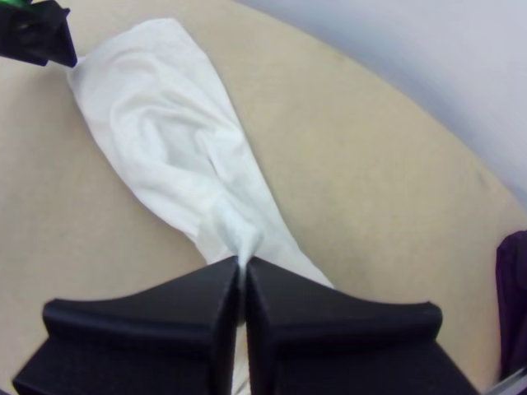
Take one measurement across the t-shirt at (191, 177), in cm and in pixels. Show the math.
True size ≈ 10.8 cm
Endpoints: (143, 204), (250, 146)
Size in pixels = √((250 - 143)² + (204 - 146)²) = 122 px
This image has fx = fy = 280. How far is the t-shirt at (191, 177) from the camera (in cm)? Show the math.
Depth = focal length × true size / size in pixels = 280 × 10.8 / 122 = 24.8 cm
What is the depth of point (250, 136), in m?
0.285
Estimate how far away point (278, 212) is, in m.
0.250
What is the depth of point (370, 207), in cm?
27.5
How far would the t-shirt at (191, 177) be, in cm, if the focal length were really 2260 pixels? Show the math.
Depth = focal length × true size / size in pixels = 2260 × 10.8 / 122 = 200.1 cm
